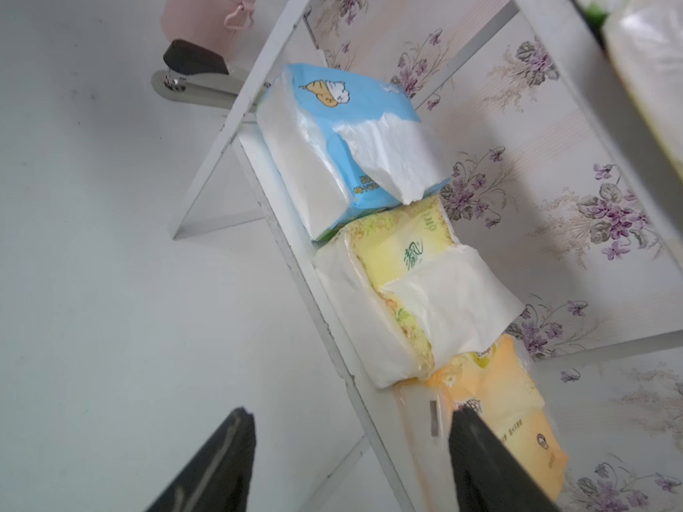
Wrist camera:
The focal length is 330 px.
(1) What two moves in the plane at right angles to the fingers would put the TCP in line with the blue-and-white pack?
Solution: Right: 0.003 meters, up: 0.043 meters
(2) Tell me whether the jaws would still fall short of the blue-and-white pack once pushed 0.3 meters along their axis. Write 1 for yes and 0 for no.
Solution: 0
